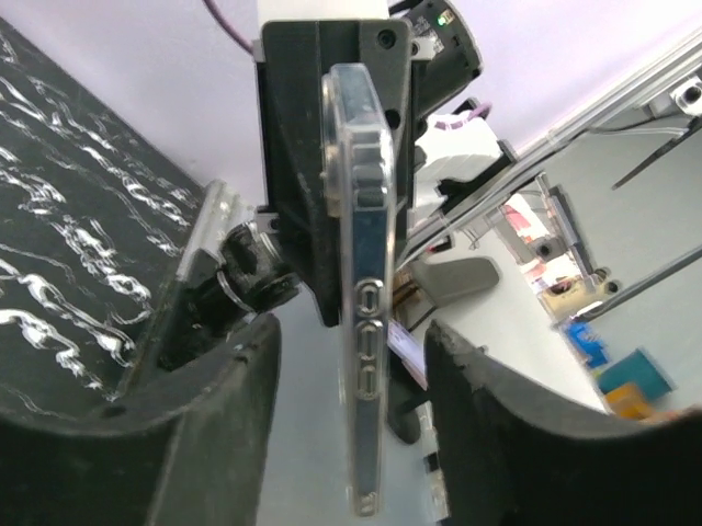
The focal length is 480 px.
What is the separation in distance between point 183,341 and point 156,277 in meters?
0.082

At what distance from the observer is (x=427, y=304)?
3.172 m

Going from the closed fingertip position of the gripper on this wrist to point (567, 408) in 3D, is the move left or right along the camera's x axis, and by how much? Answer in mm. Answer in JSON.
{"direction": "right", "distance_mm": 36}

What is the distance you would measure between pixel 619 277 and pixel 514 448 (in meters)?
3.215

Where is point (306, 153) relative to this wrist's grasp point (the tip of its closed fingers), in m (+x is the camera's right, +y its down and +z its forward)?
(-0.017, -0.061, 0.032)

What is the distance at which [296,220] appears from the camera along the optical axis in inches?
8.35

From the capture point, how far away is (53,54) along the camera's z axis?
62.7 centimetres

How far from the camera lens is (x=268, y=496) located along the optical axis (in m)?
0.465

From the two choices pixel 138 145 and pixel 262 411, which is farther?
pixel 138 145

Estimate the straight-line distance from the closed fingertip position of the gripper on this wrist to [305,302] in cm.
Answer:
62.7

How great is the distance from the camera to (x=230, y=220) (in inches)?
28.31

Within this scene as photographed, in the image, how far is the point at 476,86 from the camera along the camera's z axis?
0.709 metres

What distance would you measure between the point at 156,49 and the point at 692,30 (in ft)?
2.466

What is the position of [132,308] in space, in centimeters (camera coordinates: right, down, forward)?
(-21.6, 4.5, 46.9)

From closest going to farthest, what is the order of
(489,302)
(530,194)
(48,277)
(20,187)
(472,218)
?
(48,277) < (20,187) < (472,218) < (530,194) < (489,302)

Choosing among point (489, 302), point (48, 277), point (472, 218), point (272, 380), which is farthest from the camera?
point (489, 302)

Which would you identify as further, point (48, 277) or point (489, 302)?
point (489, 302)

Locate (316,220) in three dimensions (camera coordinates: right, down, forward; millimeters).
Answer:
(-12, -15, 170)

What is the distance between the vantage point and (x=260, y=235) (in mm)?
476

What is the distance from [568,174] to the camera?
3477 mm

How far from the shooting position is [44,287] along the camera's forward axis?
0.405 meters

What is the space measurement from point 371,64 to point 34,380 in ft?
1.103

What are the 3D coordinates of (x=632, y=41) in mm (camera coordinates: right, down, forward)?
(410, -323, 680)

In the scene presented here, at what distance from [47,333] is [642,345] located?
2845 mm

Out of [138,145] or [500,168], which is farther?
[138,145]

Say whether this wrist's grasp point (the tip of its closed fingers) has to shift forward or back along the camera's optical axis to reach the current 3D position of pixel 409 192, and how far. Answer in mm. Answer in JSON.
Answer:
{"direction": "forward", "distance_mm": 88}

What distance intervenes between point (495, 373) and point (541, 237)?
0.872 m
